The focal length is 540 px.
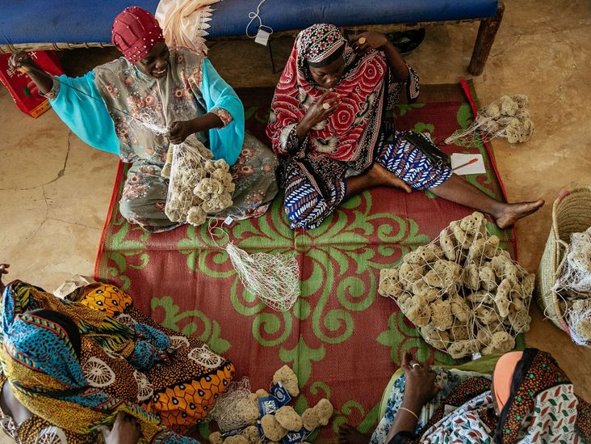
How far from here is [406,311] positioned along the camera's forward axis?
8.03 ft

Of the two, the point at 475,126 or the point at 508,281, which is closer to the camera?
the point at 508,281

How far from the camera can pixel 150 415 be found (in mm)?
1857

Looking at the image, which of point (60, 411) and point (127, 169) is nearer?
point (60, 411)

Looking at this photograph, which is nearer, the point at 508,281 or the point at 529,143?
the point at 508,281

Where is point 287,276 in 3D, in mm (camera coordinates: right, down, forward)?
(-38, 275, 2736)

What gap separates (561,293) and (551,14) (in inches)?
88.5

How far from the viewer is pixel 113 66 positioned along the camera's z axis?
2634mm

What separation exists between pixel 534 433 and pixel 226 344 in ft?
5.00

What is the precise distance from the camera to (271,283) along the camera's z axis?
8.90 ft

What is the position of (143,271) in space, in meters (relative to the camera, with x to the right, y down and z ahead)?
(-0.81, 0.26, 2.88)

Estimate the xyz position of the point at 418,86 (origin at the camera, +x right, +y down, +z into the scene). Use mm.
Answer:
(693, -763, 3012)

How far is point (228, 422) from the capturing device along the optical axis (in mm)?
2339

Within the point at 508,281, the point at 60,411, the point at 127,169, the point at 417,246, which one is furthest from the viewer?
the point at 127,169

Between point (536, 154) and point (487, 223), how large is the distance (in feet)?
2.22

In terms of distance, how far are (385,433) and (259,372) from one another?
0.70 metres

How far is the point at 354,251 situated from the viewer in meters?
2.80

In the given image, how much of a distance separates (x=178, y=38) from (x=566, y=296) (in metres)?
2.41

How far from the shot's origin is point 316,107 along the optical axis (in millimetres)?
2553

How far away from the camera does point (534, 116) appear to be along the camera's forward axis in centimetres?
321

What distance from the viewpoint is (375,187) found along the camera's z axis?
2983mm

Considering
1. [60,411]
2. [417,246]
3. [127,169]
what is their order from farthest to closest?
[127,169]
[417,246]
[60,411]

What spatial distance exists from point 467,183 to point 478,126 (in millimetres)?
472
